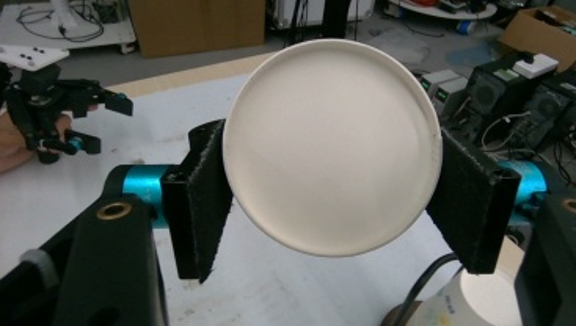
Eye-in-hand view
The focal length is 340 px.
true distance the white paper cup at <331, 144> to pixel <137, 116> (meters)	0.557
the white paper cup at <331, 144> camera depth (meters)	0.096
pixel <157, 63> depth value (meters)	1.963
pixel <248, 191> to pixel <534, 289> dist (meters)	0.070
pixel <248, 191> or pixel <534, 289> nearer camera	pixel <534, 289>
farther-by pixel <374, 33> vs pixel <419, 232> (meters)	2.081
